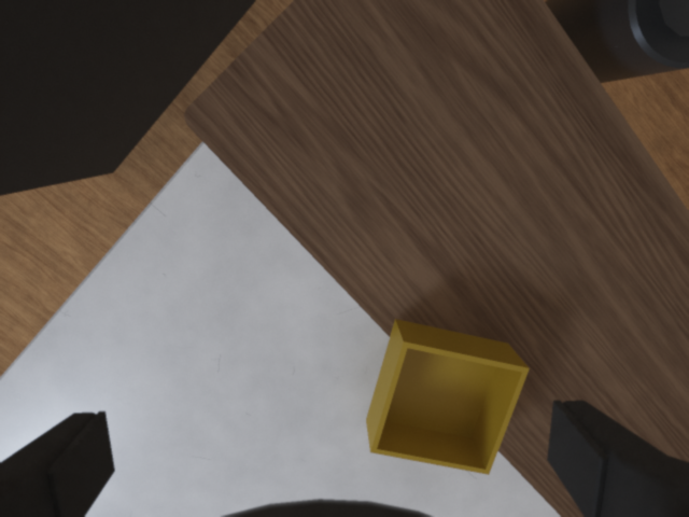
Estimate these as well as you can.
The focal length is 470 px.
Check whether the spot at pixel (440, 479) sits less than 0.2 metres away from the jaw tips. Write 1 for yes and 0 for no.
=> 0
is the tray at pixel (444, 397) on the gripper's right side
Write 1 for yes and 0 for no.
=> 1
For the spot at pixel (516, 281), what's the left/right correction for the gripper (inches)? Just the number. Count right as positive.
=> +5.7
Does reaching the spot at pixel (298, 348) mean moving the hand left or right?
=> left
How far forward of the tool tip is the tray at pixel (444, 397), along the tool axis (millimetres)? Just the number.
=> 260
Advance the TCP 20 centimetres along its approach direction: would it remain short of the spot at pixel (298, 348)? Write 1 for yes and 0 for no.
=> 1
